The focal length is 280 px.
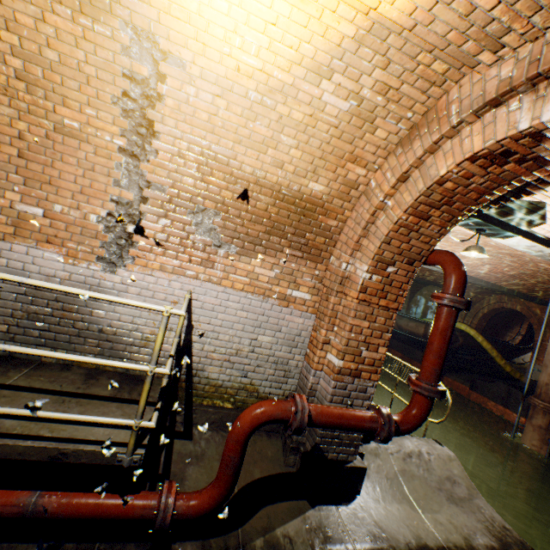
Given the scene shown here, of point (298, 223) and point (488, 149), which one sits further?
point (298, 223)

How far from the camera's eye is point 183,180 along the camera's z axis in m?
3.29

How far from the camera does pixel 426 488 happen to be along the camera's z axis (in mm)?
4066

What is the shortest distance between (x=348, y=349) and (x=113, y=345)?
9.71 feet

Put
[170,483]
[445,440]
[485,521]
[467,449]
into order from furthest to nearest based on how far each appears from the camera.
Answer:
[445,440] > [467,449] > [485,521] > [170,483]

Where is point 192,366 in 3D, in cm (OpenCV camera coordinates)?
(-112, 124, 372)

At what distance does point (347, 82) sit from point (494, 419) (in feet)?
54.0

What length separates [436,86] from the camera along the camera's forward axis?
2.53 meters

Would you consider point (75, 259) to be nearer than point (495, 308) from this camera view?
Yes

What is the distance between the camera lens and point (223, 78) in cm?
267

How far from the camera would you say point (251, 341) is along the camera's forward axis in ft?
12.8

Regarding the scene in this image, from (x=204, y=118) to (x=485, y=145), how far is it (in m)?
2.64

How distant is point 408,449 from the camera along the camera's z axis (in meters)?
4.54

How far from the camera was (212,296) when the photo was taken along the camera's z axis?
3.69 m

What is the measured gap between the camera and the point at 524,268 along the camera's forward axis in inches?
356

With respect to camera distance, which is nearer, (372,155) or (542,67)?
(542,67)

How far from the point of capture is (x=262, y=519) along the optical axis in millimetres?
2947

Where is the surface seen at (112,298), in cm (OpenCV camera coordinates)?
(-125, 18, 212)

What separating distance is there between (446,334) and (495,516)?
3260mm

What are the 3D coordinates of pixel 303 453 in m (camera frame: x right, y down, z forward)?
(0.37, 2.30, 3.55)

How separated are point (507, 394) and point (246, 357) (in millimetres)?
14651

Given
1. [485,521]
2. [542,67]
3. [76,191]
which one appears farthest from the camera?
[485,521]

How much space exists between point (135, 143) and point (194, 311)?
2.09 m
